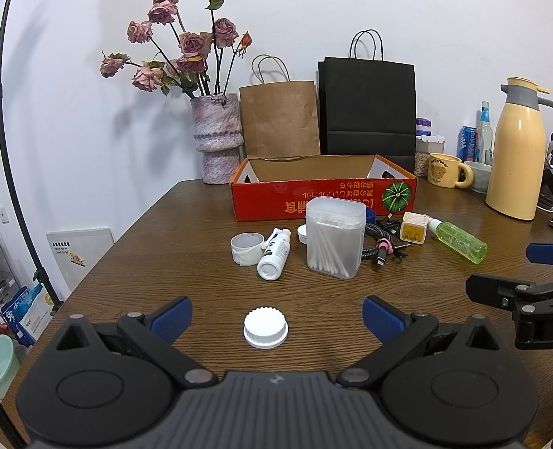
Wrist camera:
depth reading for the surface at (330, 156) - 64.1 cm
distant one of the surface at (176, 241), the surface at (185, 381) - the surface at (176, 241)
range to the surface at (377, 114) - 62.6 cm
closer to viewer the surface at (233, 95) vs the surface at (310, 181) - the surface at (310, 181)
sensor-to-surface at (200, 310) distance - 27.0 cm
